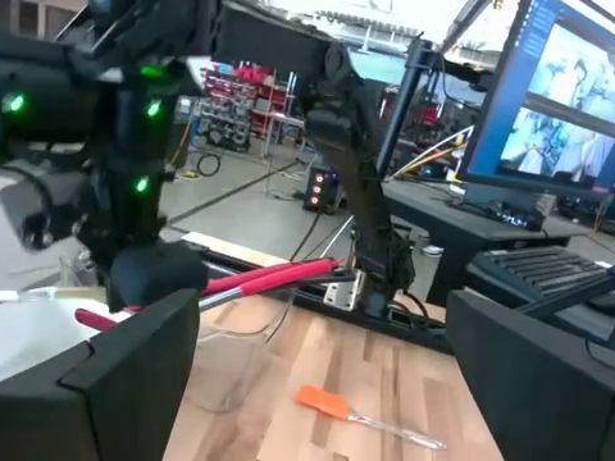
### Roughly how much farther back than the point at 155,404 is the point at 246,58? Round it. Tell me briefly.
By about 26 centimetres.

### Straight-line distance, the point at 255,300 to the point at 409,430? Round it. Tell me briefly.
Just about 31 centimetres.

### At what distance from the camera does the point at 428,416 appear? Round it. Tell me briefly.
51 centimetres.

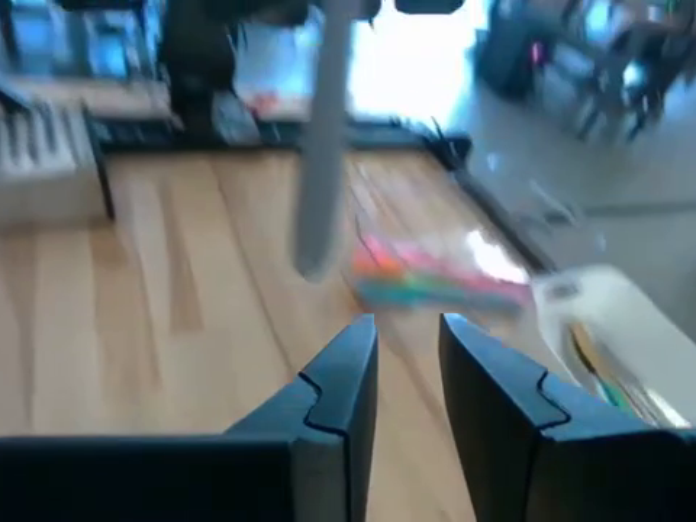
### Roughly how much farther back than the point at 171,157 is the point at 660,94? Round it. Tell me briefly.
By about 265 centimetres.

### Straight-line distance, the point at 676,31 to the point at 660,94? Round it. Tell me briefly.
Just about 48 centimetres.

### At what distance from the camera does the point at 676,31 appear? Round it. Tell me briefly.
290 centimetres.

